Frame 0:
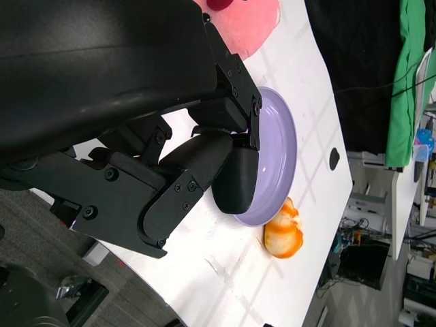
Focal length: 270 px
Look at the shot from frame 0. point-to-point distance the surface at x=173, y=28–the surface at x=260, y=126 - 35.0 cm
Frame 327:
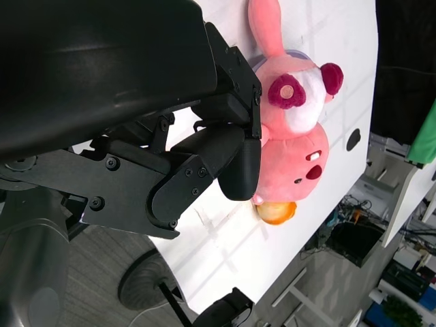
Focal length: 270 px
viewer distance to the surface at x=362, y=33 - 49.3 cm
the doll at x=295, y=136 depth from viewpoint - 31.0 cm
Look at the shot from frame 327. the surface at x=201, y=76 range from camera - 8.6 cm
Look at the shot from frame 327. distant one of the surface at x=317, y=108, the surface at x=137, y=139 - the surface at x=317, y=108
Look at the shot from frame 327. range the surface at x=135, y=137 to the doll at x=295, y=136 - 23.7 cm
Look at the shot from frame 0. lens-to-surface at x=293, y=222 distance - 46.9 cm
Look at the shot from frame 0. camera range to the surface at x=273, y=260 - 50.9 cm
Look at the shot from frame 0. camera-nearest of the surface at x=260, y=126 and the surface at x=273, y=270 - the surface at x=260, y=126
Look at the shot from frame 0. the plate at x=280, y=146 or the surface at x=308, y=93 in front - the plate at x=280, y=146
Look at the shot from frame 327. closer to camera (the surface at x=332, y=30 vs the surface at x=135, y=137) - the surface at x=135, y=137
